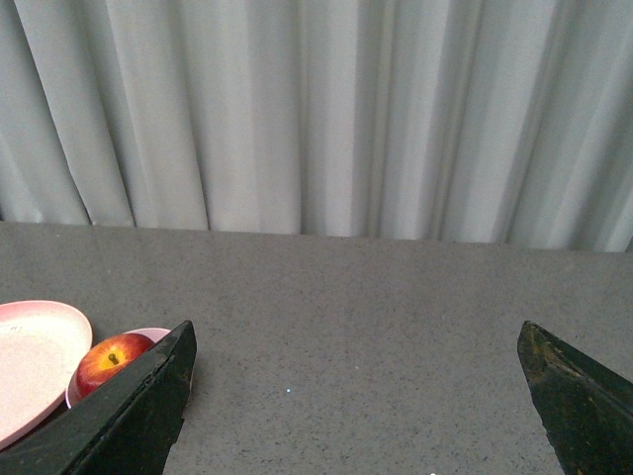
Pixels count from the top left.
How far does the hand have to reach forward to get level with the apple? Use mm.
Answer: I'd say 193 millimeters.
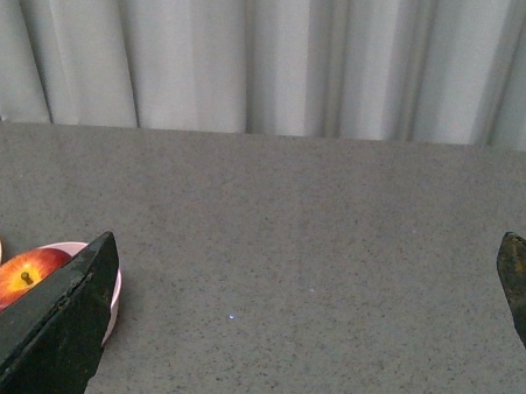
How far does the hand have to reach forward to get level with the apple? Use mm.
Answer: I'd say 193 millimeters.
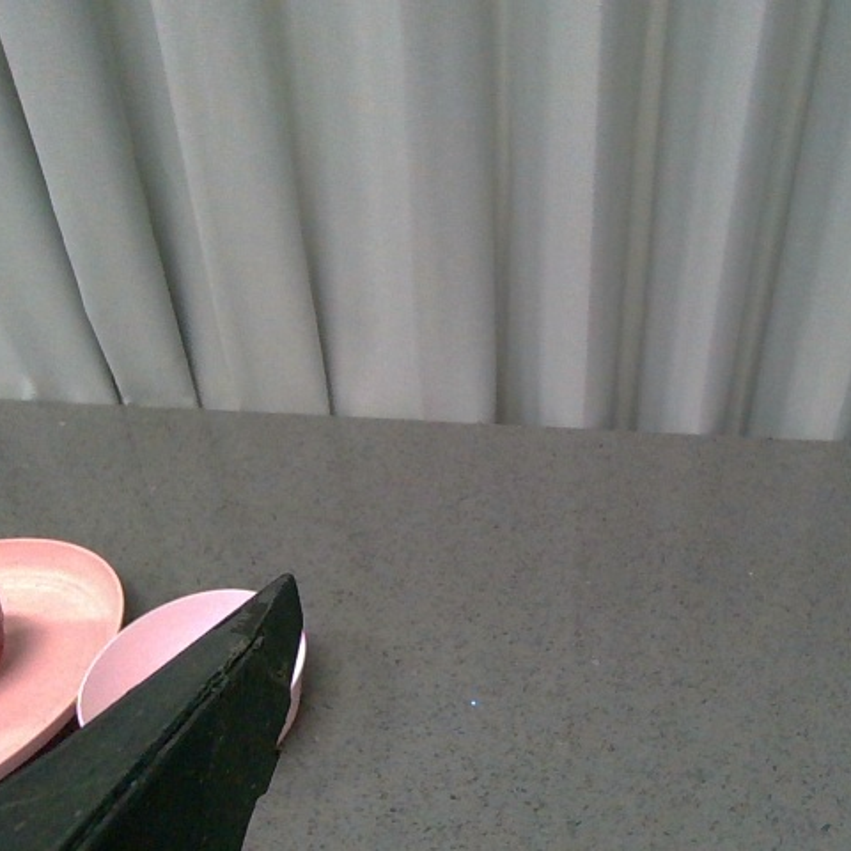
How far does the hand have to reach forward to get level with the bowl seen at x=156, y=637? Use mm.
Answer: I'd say 237 millimeters.
